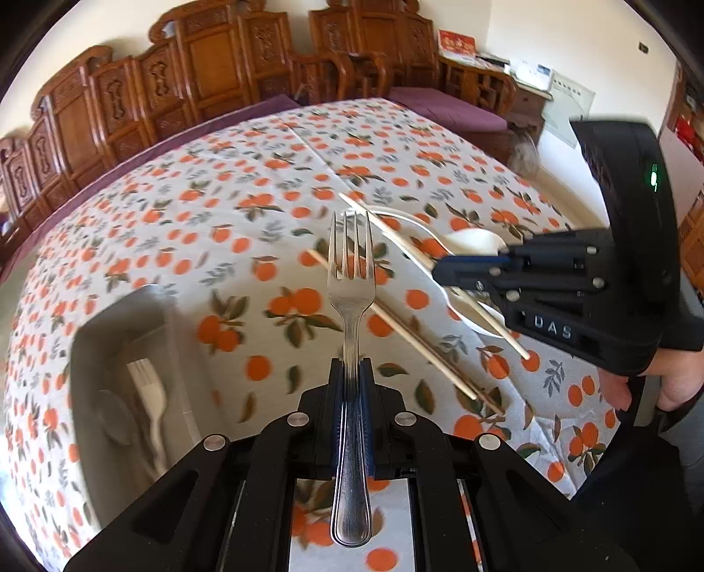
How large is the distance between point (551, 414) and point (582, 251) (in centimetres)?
13.5

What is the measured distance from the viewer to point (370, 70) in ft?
2.132

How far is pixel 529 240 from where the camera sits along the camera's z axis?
156 mm

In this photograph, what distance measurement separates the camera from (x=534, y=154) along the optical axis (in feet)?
4.019

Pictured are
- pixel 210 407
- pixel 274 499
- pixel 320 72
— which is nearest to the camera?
pixel 274 499

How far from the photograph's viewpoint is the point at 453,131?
77.4cm

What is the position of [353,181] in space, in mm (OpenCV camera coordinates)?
(2, -151, 325)

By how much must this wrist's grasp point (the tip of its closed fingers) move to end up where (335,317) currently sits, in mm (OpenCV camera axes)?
(-13, -20, 87)

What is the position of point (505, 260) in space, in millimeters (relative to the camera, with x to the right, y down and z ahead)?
(97, -25, 150)

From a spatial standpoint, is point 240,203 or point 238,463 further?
point 240,203

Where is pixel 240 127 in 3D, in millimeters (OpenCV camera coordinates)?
(-246, -378, 471)

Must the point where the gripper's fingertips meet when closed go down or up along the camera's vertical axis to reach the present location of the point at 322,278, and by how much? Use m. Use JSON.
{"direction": "up", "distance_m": 0.053}

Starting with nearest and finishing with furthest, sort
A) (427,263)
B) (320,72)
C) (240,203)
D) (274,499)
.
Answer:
(274,499), (427,263), (240,203), (320,72)

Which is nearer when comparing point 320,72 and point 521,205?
point 521,205

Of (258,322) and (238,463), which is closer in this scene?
(238,463)

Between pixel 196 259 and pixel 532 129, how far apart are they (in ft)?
5.969

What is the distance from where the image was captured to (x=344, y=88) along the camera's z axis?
585 mm

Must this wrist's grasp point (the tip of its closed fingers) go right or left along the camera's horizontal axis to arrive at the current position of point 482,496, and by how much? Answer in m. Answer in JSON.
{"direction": "right", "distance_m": 0.034}

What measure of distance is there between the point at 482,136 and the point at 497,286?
1.044m

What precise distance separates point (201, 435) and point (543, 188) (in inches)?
74.93

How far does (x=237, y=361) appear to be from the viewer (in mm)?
194

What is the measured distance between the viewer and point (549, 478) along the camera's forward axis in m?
0.135

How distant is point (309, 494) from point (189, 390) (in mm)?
101

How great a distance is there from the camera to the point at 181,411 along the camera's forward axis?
167 millimetres

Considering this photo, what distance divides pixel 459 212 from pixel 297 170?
224mm

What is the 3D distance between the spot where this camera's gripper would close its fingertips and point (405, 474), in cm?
6.8

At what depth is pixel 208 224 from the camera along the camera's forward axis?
11.18 inches
